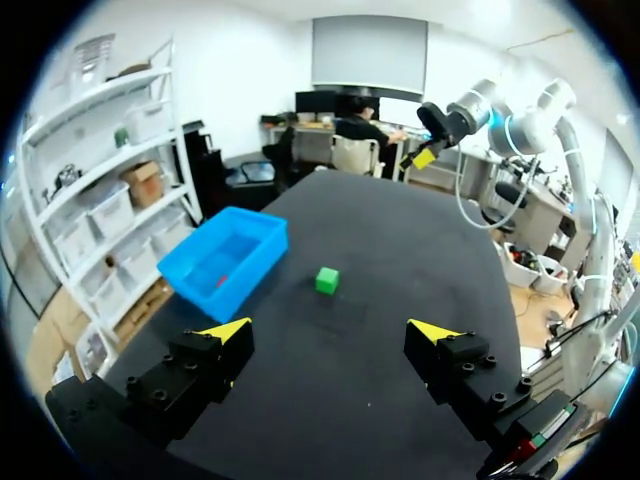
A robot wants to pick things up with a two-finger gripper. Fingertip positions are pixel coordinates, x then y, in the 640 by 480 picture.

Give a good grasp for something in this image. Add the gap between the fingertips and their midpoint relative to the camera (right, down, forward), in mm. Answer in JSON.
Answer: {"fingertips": [[313, 279], [341, 288]], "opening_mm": 52, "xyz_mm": [-3, 70, 369]}

